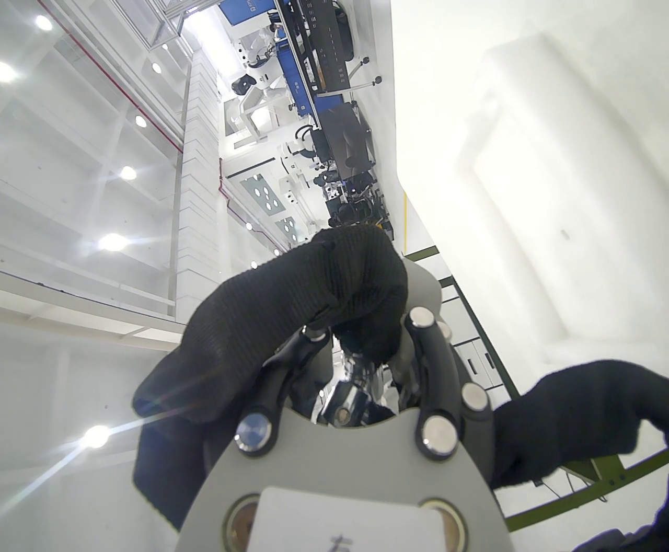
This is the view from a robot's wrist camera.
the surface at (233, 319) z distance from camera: 0.07 metres.
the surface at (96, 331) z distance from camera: 2.58 metres.
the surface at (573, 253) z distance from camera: 0.21 metres.
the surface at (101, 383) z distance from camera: 2.67 metres.
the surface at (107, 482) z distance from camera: 2.42 metres.
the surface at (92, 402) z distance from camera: 2.53 metres.
